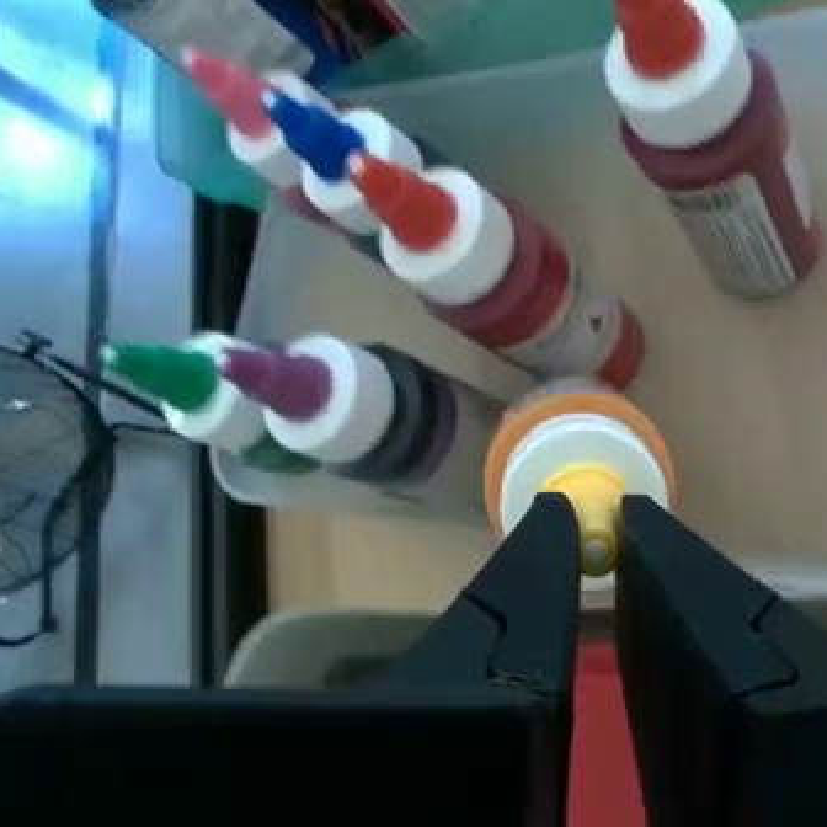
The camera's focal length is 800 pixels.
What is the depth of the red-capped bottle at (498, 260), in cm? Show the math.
Real span ≈ 2.9 cm
Edges: (455, 325), (528, 217)
Span in pixels = √((528 - 455)² + (325 - 217)²) = 130 px
Depth = focal length · real span / span in pixels = 800 · 2.9 / 130 = 17.8 cm
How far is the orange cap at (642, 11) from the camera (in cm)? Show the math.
Real span ≈ 1.3 cm
Edges: (617, 17), (687, 3)
Span in pixels = √((687 - 617)² + (17 - 3)²) = 71 px
Depth = focal length · real span / span in pixels = 800 · 1.3 / 71 = 14.6 cm
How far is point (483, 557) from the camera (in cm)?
25.6
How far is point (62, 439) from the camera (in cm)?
146.2
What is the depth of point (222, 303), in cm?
31.6
